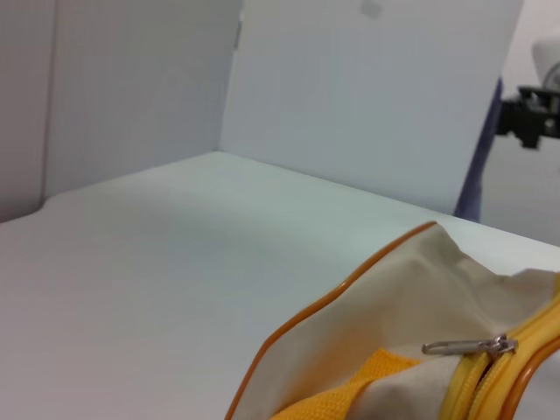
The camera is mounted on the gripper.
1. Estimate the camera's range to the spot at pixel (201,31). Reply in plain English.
0.767 m.
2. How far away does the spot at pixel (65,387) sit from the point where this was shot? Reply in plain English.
Estimated at 0.311 m.
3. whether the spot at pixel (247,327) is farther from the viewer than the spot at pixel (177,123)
no
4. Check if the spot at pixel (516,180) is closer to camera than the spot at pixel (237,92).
no
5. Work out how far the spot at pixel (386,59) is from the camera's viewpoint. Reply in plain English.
Somewhere near 0.805 m.
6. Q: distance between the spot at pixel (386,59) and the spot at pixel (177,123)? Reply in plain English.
0.326 m or so.
